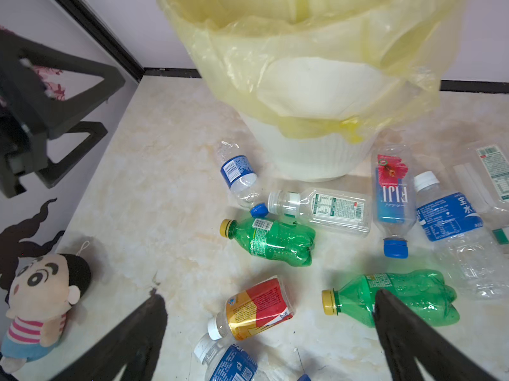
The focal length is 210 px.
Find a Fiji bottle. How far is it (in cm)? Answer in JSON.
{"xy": [393, 184], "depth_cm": 31.9}
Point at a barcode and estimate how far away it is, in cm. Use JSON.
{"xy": [262, 224], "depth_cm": 34.3}
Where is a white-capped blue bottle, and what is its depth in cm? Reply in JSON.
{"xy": [467, 250], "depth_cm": 27.0}
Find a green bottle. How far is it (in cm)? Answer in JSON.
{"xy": [419, 287], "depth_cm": 27.3}
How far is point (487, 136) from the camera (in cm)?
35.8
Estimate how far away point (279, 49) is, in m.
0.120
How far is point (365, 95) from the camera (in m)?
0.174
